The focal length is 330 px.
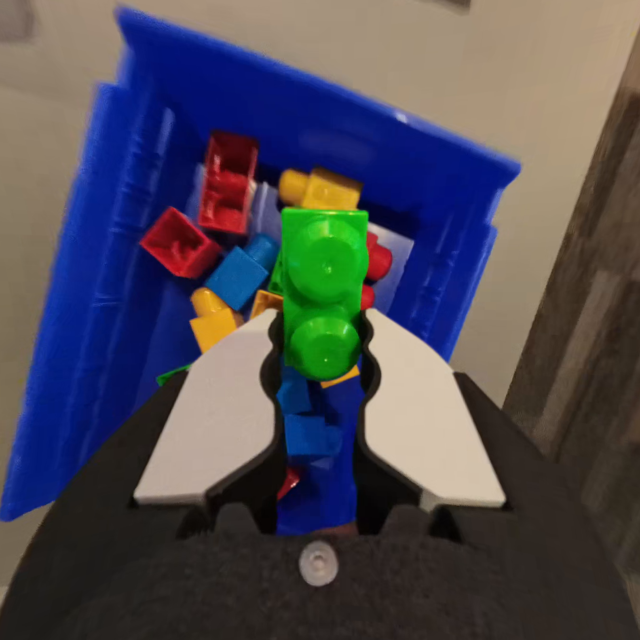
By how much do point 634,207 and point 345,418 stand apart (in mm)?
1258

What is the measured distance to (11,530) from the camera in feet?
0.949

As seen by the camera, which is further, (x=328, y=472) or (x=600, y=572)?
(x=328, y=472)

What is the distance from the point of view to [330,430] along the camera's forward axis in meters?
0.271

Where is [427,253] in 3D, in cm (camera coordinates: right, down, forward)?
(7.9, -4.7, 24.1)

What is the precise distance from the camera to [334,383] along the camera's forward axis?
25.4 cm

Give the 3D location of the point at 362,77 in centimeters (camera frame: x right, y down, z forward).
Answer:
(3.4, -18.7, 26.6)

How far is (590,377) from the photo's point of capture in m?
1.062

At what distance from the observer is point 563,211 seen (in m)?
0.279

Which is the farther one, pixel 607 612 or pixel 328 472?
pixel 328 472

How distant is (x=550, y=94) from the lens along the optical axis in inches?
10.65

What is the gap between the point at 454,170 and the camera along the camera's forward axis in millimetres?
191

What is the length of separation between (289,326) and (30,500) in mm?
210

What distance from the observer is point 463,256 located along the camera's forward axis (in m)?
0.195

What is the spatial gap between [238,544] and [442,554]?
32mm

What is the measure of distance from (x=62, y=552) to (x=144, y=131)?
0.703 feet

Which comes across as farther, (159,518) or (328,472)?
(328,472)

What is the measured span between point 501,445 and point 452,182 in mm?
176

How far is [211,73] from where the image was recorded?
0.597 feet

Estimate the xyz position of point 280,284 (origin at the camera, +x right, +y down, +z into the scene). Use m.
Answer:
(-0.028, -0.024, 0.237)

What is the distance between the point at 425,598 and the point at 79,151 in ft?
1.124
